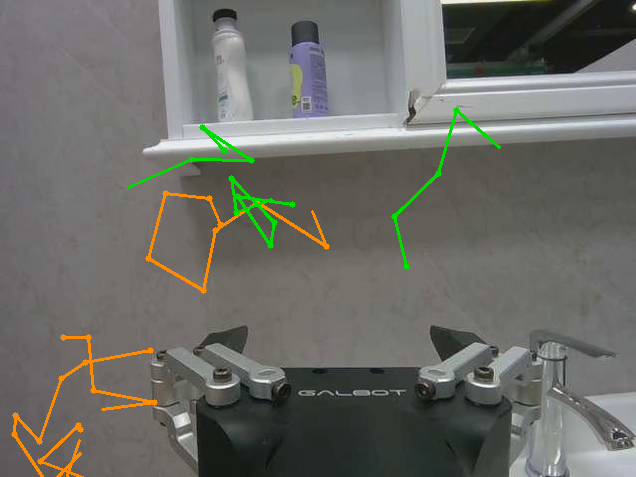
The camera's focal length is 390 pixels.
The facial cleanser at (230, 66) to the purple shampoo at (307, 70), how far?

Straight line: 9.7 centimeters.

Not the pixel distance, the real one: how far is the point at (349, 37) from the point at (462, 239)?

Looks like 33.3 centimeters.

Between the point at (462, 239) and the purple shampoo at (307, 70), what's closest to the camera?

The purple shampoo at (307, 70), I think.

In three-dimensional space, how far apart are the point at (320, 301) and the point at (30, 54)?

My estimate is 53.3 centimeters.

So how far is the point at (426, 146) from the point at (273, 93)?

It comes to 23.2 centimeters.

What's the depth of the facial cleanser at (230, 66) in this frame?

47.7 centimeters from the camera.

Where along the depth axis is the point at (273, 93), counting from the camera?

It's about 55.0 centimeters away.

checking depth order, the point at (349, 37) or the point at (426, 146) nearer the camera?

The closer one is the point at (426, 146).

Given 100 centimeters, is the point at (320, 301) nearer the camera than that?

Yes

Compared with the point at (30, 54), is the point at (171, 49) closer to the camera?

Yes

